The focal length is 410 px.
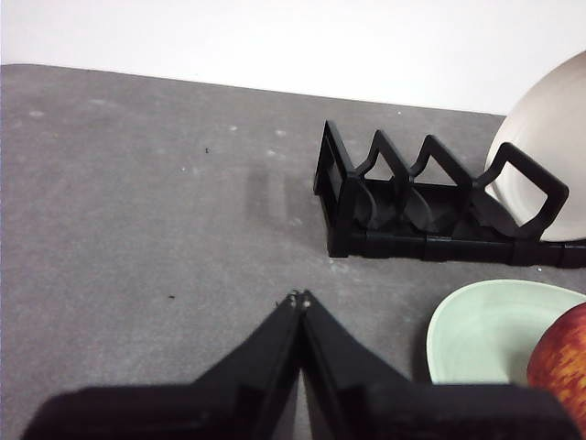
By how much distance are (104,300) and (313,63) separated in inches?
22.04

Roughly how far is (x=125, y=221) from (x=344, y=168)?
185 mm

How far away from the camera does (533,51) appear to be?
2.412 ft

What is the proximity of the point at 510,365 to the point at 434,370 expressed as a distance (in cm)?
7.3

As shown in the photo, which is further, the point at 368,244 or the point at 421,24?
the point at 421,24

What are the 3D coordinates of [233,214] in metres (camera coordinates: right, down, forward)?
(-0.061, -0.006, 0.378)

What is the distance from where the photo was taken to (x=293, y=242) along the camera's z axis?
35.7 cm

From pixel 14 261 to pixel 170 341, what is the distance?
0.133 meters

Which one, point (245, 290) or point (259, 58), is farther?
point (259, 58)

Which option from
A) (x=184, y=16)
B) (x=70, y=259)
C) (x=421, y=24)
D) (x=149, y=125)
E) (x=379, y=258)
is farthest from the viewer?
(x=421, y=24)

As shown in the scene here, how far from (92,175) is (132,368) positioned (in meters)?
0.231

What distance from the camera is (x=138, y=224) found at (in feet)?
1.133

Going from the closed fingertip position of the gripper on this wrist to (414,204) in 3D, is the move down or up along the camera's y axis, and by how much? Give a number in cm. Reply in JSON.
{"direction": "up", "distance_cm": 4.2}

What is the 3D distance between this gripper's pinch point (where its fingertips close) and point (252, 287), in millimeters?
176

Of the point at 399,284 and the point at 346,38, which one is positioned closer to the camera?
the point at 399,284

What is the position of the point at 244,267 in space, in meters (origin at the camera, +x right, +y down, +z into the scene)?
(-0.042, 0.036, 0.320)

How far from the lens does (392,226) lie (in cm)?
36.4

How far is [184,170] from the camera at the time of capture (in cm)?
43.4

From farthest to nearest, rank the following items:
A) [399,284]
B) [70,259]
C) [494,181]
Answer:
1. [494,181]
2. [399,284]
3. [70,259]

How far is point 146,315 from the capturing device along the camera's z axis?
0.267 metres

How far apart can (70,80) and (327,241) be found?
1.605 feet

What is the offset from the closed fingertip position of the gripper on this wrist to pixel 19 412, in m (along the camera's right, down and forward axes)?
(-0.139, 0.068, 0.073)

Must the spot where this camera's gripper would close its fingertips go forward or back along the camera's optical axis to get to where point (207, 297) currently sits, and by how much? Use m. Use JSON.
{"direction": "forward", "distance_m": 0.155}

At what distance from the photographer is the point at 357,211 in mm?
375

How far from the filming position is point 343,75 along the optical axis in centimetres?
72.5

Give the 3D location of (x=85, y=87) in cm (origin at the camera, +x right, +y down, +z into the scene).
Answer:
(-30.4, -18.9, 59.4)

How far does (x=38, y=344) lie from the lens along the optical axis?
23.9 cm
